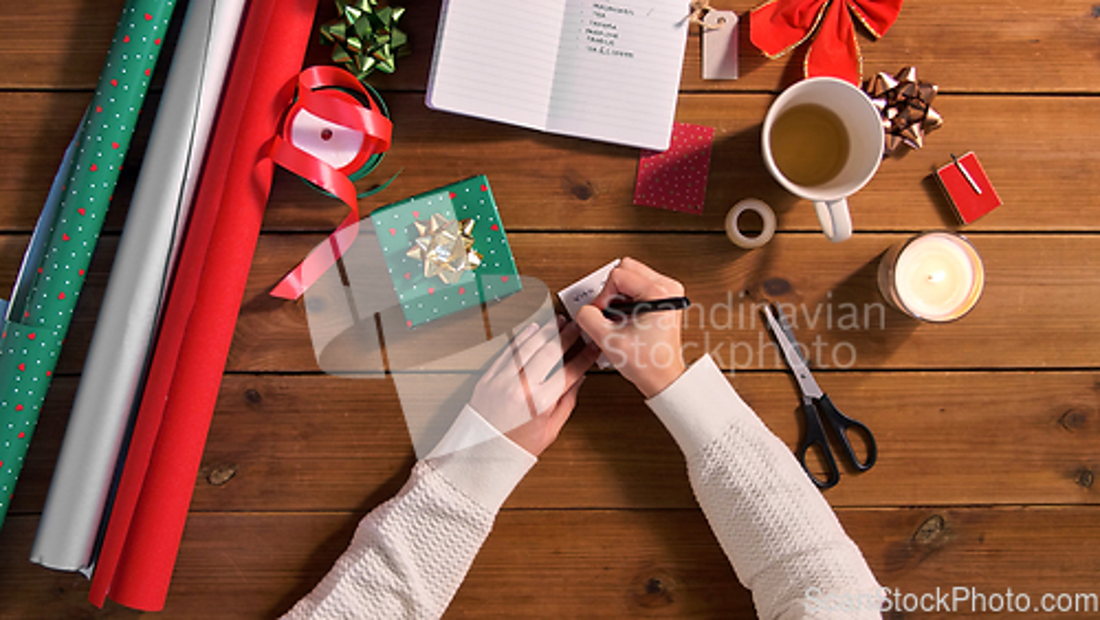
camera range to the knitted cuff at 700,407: 0.555 metres
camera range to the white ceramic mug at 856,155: 0.551 metres
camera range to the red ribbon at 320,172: 0.546 metres
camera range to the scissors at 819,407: 0.597 metres
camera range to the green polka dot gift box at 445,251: 0.577 metres
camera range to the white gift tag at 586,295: 0.591 metres
